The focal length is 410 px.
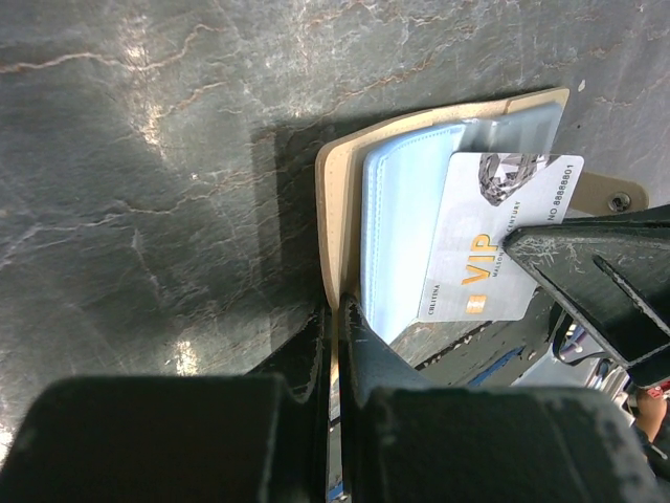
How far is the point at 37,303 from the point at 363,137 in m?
0.090

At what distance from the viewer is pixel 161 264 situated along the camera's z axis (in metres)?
0.104

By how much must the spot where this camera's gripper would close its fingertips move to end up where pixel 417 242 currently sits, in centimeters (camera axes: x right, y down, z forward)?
(3.0, -2.3, 0.3)

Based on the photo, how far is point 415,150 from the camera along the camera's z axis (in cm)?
12.9

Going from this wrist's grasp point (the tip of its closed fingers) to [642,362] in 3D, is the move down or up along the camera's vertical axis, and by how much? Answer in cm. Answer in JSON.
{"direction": "down", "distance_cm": 2.9}

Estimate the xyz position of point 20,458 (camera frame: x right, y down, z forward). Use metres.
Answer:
(-0.024, 0.015, 0.030)

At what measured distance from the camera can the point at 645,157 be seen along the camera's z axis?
0.358 metres

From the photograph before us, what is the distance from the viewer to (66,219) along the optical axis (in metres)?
0.085

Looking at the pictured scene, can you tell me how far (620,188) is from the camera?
0.241 m

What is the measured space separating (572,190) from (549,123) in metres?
0.037

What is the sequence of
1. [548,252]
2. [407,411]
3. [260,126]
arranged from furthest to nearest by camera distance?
[548,252], [260,126], [407,411]

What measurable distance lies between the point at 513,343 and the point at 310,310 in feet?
0.812

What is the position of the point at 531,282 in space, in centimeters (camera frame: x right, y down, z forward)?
(8.9, 1.4, 19.2)

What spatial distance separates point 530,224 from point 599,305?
52 mm

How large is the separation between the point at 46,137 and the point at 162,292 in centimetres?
4.5

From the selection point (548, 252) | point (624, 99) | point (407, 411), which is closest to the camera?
point (407, 411)

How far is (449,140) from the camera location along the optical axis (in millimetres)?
144

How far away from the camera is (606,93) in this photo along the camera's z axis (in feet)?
0.782

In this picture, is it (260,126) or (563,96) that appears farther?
(563,96)

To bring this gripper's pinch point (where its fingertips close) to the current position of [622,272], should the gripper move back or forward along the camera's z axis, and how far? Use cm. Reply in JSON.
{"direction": "forward", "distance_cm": 2.4}

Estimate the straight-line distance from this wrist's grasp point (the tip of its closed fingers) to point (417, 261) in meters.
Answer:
0.037

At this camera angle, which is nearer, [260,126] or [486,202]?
[260,126]

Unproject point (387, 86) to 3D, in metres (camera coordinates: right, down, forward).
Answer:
(0.014, -0.051, 0.126)

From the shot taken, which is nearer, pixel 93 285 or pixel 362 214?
pixel 93 285

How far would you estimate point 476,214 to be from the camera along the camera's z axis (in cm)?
16.5

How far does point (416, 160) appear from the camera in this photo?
131 millimetres

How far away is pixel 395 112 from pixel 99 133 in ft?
0.283
